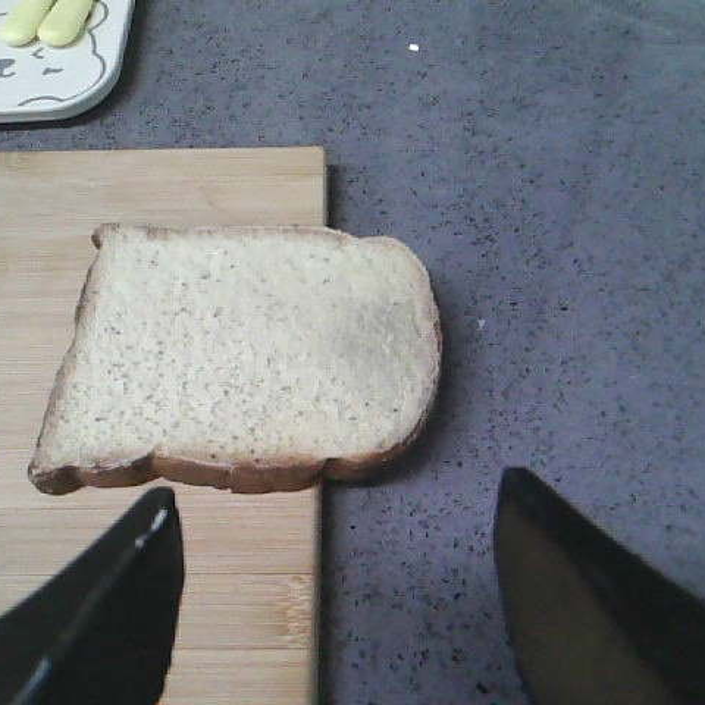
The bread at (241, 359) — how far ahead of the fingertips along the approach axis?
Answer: around 146 millimeters
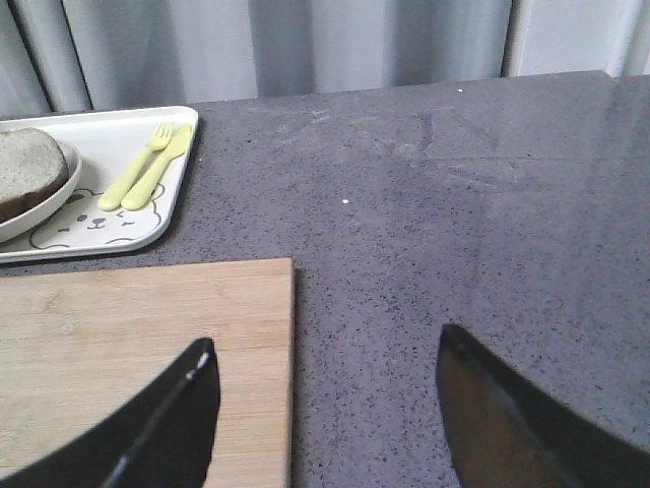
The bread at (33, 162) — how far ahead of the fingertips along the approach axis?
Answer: around 353 millimeters
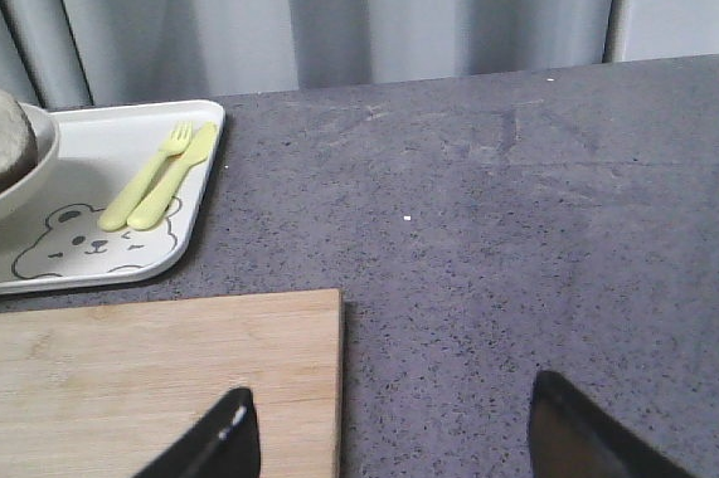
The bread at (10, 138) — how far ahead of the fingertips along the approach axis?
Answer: around 353 millimeters
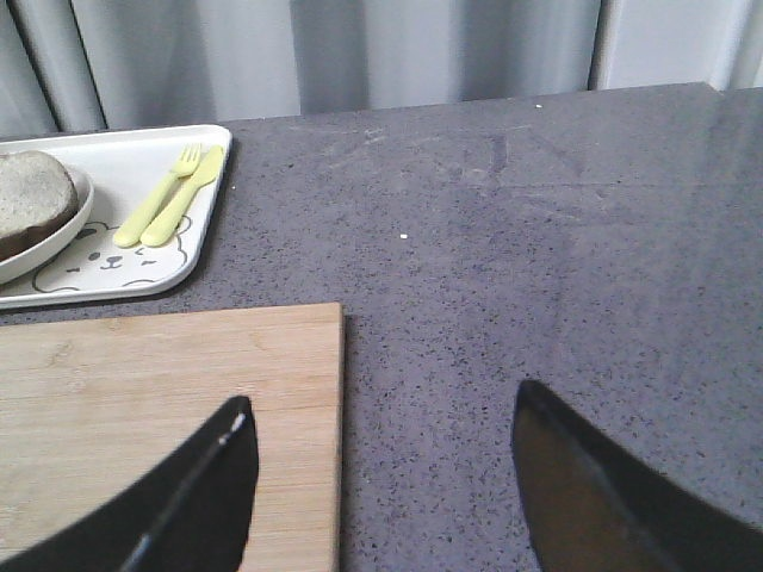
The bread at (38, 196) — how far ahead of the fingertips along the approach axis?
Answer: around 347 millimeters
